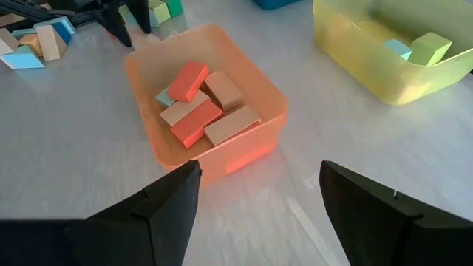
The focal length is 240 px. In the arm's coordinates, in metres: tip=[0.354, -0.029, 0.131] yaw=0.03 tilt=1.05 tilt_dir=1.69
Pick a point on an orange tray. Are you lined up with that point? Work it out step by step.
Orange tray: at (204, 45)
Spot straight below the gripper: (271, 247)
Gap right in the picture ~ -0.066 m
Gap up in the picture ~ 0.239 m
Picture right, in the arm's axes = (cos(yaw), sin(yaw)) = (cos(0.03), sin(0.03)) = (1.000, 0.030)
Picture up, in the arm's axes = (-sin(yaw), cos(yaw)) = (-0.030, 1.000)
Move = gap right * picture right + gap up * picture up = -0.066 * (1.000, 0.030) + 0.239 * (-0.030, 1.000) = (-0.073, 0.237) m
Goal = tip + move = (0.354, -0.029) + (-0.073, 0.237) = (0.281, 0.208) m
Length of the move = sqrt((-0.073)**2 + 0.237**2) = 0.248 m
Lined up (within 0.02 m)? 0.248 >= 0.02, so no
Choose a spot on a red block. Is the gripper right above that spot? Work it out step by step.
Red block: at (188, 129)
Spot straight below the gripper: (271, 247)
Gap right in the picture ~ -0.083 m
Gap up in the picture ~ 0.122 m
Picture right, in the arm's axes = (cos(yaw), sin(yaw)) = (cos(0.03), sin(0.03)) = (1.000, 0.030)
Picture up, in the arm's axes = (-sin(yaw), cos(yaw)) = (-0.030, 1.000)
Move = gap right * picture right + gap up * picture up = -0.083 * (1.000, 0.030) + 0.122 * (-0.030, 1.000) = (-0.087, 0.120) m
Goal = tip + move = (0.354, -0.029) + (-0.087, 0.120) = (0.267, 0.091) m
Length of the move = sqrt((-0.087)**2 + 0.120**2) = 0.148 m
Lined up (within 0.02 m)? 0.148 >= 0.02, so no
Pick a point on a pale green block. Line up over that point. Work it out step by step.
Pale green block: at (431, 45)
Spot straight below the gripper: (271, 247)
Gap right in the picture ~ 0.215 m
Gap up in the picture ~ 0.212 m
Picture right, in the arm's axes = (cos(yaw), sin(yaw)) = (cos(0.03), sin(0.03)) = (1.000, 0.030)
Picture up, in the arm's axes = (-sin(yaw), cos(yaw)) = (-0.030, 1.000)
Move = gap right * picture right + gap up * picture up = 0.215 * (1.000, 0.030) + 0.212 * (-0.030, 1.000) = (0.209, 0.218) m
Goal = tip + move = (0.354, -0.029) + (0.209, 0.218) = (0.563, 0.189) m
Length of the move = sqrt(0.209**2 + 0.218**2) = 0.302 m
Lined up before the move (within 0.02 m)? 0.302 >= 0.02, so no
